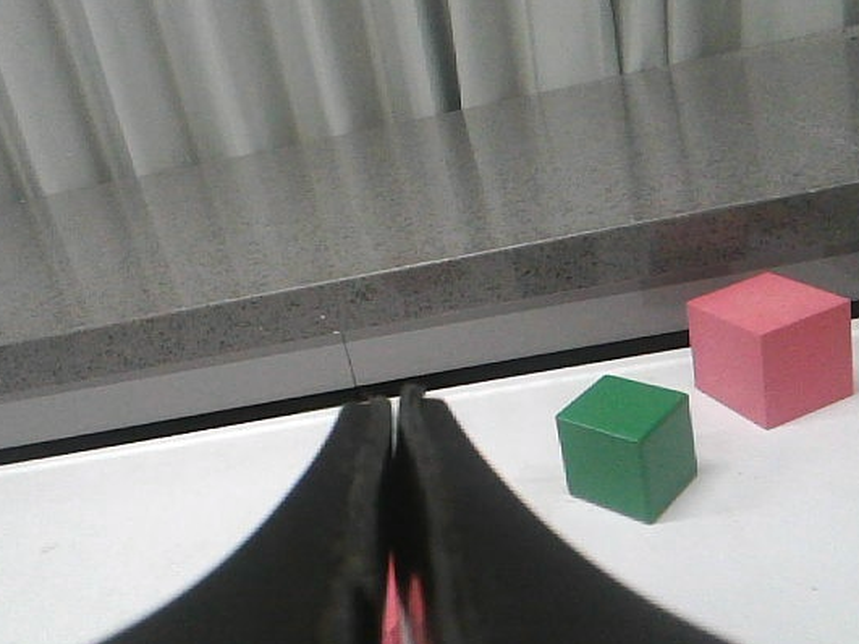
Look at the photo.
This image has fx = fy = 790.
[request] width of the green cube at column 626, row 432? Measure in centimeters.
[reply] 7.4
